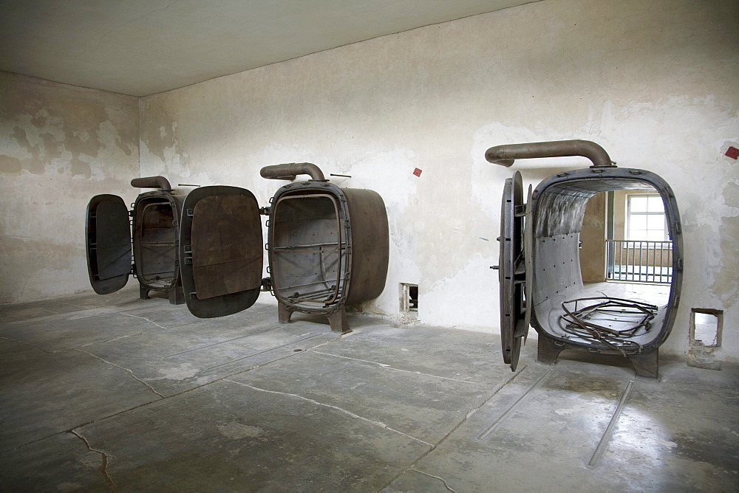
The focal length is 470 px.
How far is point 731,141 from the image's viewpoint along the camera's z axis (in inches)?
136

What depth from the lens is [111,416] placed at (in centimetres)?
278

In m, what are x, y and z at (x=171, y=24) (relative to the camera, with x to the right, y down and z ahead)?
(-2.01, -2.25, 4.82)

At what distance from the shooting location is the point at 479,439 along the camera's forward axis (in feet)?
7.98

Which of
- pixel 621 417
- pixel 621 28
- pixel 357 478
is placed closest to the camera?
pixel 357 478

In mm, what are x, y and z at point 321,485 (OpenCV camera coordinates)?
(-208, 1030, 2039)

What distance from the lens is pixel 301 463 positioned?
2230 millimetres

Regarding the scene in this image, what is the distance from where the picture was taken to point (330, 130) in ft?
18.1

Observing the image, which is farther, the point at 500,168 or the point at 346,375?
the point at 500,168

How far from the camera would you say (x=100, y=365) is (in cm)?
372

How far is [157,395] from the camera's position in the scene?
310cm

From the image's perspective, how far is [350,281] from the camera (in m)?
4.57

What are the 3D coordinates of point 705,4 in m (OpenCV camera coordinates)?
(2.47, -1.78, 3.49)

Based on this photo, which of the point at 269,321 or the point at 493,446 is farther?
the point at 269,321

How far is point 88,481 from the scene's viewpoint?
6.89ft

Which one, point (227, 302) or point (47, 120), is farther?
point (47, 120)

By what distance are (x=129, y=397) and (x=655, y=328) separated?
3.71 m

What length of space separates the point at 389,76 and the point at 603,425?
12.7 feet

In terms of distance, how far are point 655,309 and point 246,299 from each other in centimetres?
384

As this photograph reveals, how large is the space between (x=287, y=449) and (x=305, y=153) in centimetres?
405

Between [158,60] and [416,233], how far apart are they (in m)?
3.97

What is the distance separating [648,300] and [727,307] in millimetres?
2385

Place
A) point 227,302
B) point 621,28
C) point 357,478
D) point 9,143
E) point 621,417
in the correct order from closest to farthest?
point 357,478, point 621,417, point 621,28, point 227,302, point 9,143
